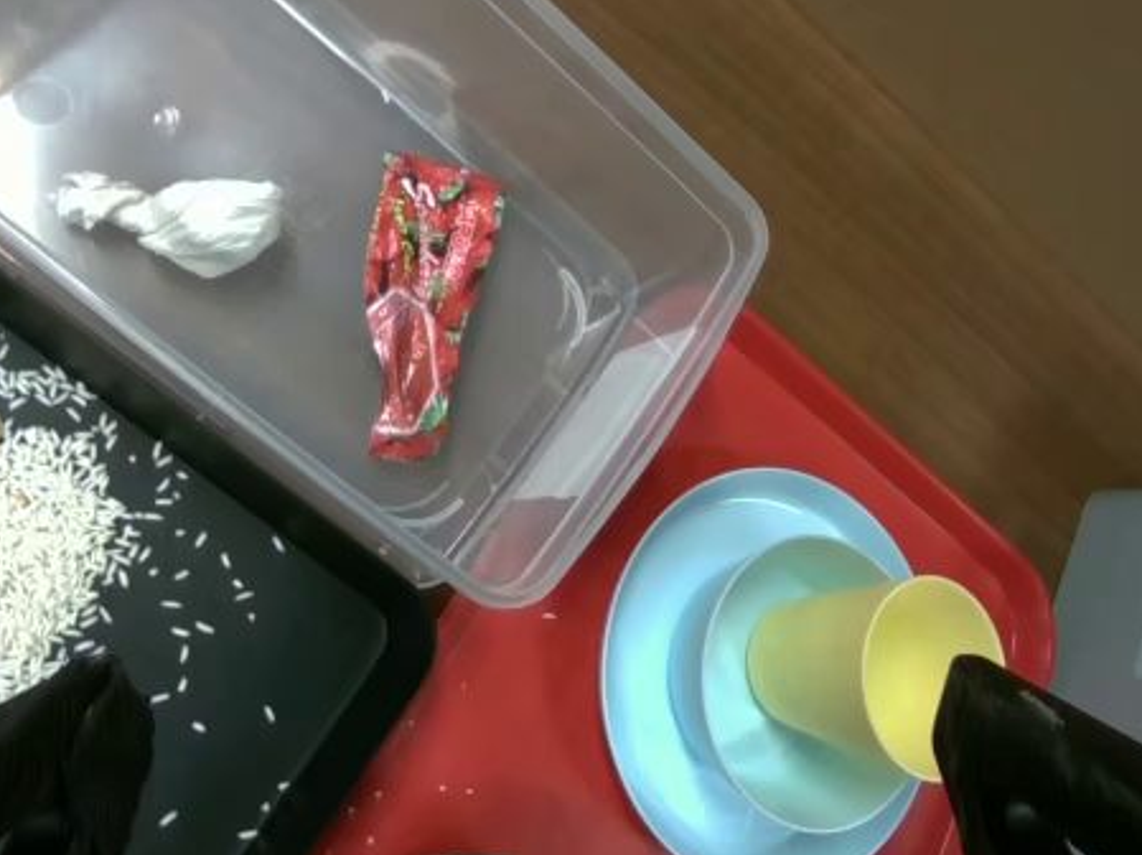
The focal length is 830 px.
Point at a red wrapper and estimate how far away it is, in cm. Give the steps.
Pixel: (436, 222)
Edges: (385, 459), (449, 165)
Size in pixels = √((449 − 385)² + (459 − 165)²) = 301 px
True size ≈ 13.3 cm
Depth = focal length × true size ÷ size in pixels = 830 × 13.3 ÷ 301 = 36.7 cm
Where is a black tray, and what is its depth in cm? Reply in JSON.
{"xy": [329, 657], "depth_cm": 31.9}
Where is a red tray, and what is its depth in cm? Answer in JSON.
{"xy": [494, 785], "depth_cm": 33.3}
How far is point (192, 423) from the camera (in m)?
0.303
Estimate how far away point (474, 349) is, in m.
0.368
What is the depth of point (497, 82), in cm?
34.6
